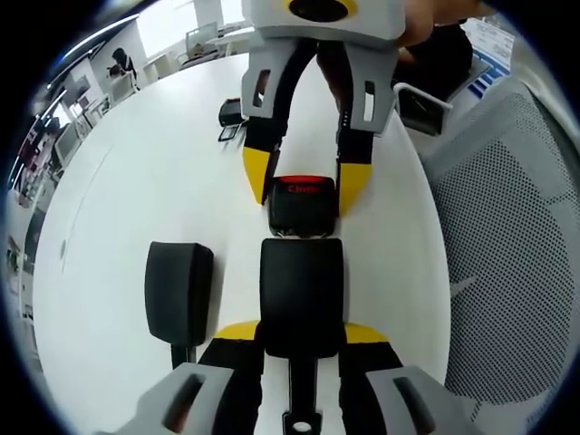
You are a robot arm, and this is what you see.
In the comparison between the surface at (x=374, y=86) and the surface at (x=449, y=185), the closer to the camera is the surface at (x=374, y=86).
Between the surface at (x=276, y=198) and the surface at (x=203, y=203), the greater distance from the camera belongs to the surface at (x=203, y=203).
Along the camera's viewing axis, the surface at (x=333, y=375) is 10.8 centimetres out.
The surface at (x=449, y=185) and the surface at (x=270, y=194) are 19.5 centimetres apart.
